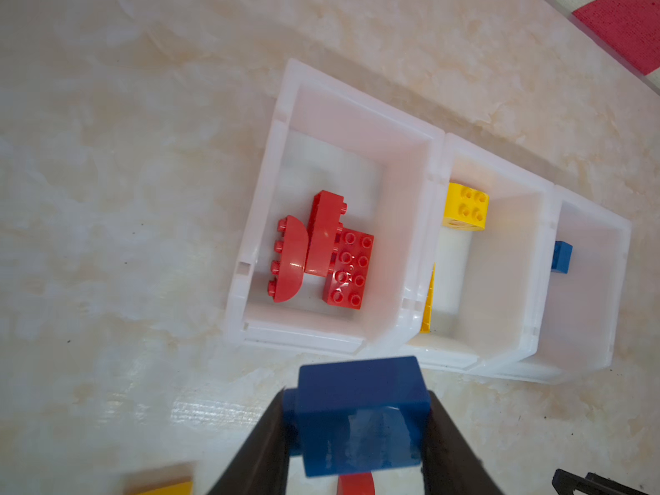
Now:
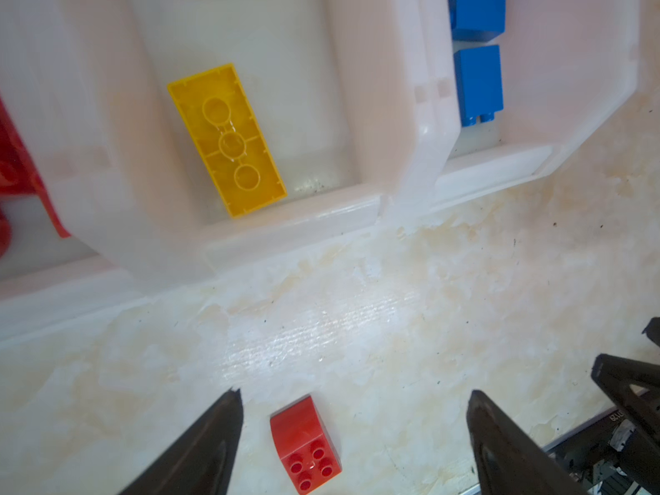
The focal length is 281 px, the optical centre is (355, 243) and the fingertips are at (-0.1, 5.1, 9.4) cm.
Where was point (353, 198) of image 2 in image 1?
[464, 352]
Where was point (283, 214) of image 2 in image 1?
[424, 341]
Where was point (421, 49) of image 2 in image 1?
[531, 311]
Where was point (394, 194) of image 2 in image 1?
[486, 362]
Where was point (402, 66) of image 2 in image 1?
[522, 315]
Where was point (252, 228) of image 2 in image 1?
[412, 342]
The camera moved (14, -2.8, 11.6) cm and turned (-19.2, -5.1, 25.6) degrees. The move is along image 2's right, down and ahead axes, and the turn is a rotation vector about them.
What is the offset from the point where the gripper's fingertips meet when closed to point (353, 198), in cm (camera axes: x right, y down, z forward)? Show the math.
Same point in image 1: (464, 352)
Lens distortion: small
With the camera's turn undone = (464, 352) rotated by (19.2, 5.1, -25.6) degrees = (505, 196)
Shift in x = 505 - 353 = 152 px
Pixels from centre = 505 - 355 = 150 px
Depth = (focal length * move right - pixels from centre * move ahead) / shift = (281 * 14 - 150 * 11.6) / 152 = (3934 - 1740) / 152 = 2194 / 152 = 14.4 cm
Right of the camera = (x - centre x) * depth / focal length = (353 - 355) * 14.4 / 281 = -0.1 cm
Down from the camera = (y - centre y) * depth / focal length = (198 - 243) * 14.4 / 281 = -2.3 cm
From the fingertips = (right, down, depth) - fingertips = (-0.1, -2.3, 14.4) - (-0.1, 5.1, 9.4) = (0.0, -7.4, 5.0) cm
Between the fingers? no
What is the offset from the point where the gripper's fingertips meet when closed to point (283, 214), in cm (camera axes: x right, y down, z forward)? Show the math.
Same point in image 1: (424, 341)
Lens distortion: small
With the camera's turn undone = (424, 341) rotated by (19.2, 5.1, -25.6) degrees = (462, 204)
Shift in x = 462 - 283 = 179 px
Pixels from centre = 462 - 355 = 107 px
Depth = (focal length * move right - pixels from centre * move ahead) / shift = (281 * 14 - 107 * 11.6) / 179 = (3934 - 1241.2) / 179 = 2692.8 / 179 = 15.0 cm
Right of the camera ≈ -3.8 cm
Down from the camera ≈ -1.4 cm
From the fingertips = (right, down, depth) - fingertips = (-3.8, -1.4, 15.0) - (-0.1, 5.1, 9.4) = (-3.7, -6.5, 5.6) cm
Between the fingers? no
